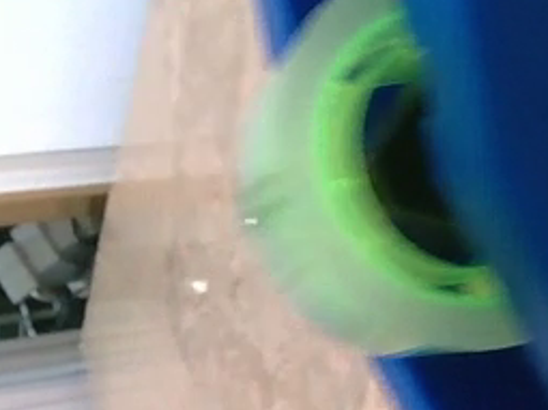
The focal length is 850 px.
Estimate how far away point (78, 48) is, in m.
0.603
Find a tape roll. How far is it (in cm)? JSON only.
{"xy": [375, 187], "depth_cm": 9.2}
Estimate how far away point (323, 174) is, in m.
0.091
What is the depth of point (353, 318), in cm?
9.8
